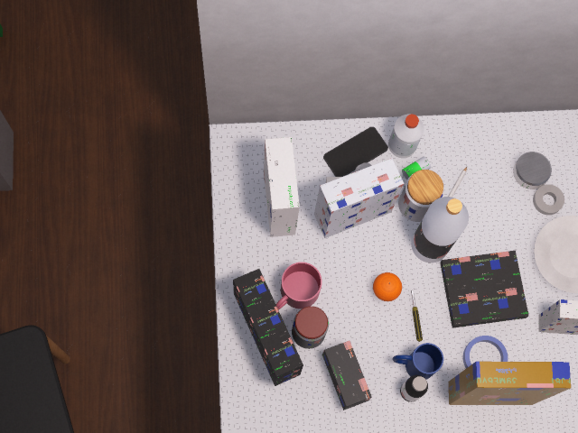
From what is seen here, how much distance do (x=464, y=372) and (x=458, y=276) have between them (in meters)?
0.291

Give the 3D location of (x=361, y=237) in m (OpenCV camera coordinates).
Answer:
(0.168, 0.049, 2.455)

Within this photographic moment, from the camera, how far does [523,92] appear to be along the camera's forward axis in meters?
2.916

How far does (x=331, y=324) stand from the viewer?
94.33 inches

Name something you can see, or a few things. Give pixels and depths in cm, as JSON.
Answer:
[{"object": "bottle", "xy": [440, 229], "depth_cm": 221.3}]

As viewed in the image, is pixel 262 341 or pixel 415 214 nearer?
pixel 262 341

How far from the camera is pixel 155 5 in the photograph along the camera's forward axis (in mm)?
3597

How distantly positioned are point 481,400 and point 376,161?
61.4 centimetres

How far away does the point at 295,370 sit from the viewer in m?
2.240

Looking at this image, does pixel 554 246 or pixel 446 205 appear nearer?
pixel 446 205

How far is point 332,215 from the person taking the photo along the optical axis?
2274 mm

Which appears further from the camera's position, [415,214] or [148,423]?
[148,423]

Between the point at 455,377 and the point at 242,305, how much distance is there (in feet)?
1.590

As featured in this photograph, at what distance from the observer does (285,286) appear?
241.3 cm

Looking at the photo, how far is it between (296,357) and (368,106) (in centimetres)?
97.1

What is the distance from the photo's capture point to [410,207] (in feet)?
7.826

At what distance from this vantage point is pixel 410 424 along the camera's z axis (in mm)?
2339

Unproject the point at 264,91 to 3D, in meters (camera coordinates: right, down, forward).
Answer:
(-0.066, -0.331, 2.806)
